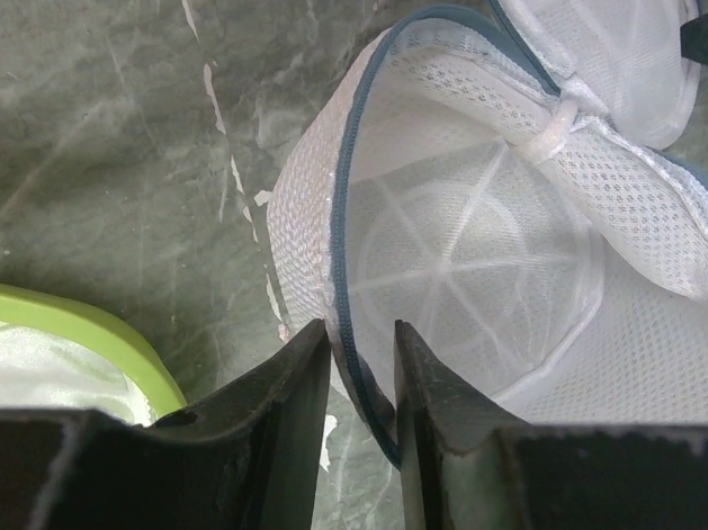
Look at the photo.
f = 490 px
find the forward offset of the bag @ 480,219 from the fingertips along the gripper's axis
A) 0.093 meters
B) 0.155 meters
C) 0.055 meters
A) 0.093 meters
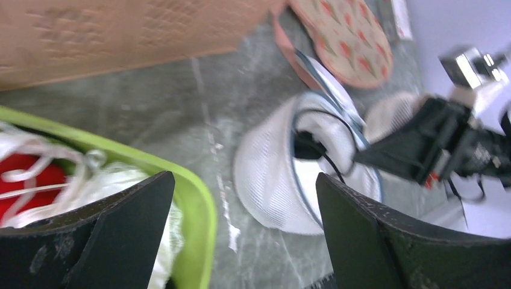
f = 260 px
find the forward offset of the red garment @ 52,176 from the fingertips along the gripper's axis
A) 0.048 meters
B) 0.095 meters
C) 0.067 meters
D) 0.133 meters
A) 0.048 meters
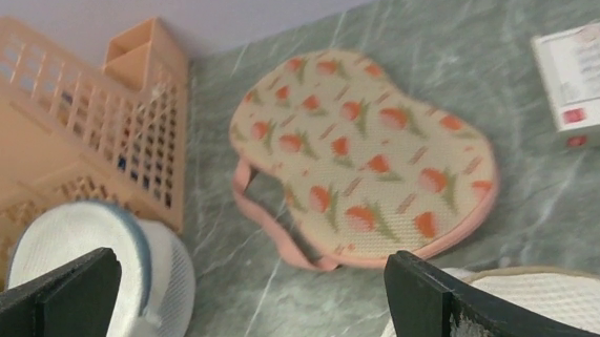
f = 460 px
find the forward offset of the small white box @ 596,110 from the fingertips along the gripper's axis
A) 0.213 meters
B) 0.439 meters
A) 0.213 meters
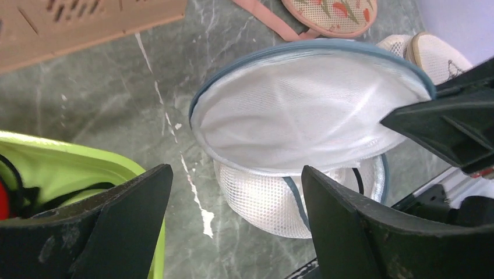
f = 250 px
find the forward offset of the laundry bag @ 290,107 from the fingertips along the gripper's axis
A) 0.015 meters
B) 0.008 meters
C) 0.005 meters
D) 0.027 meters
D) 0.027 meters
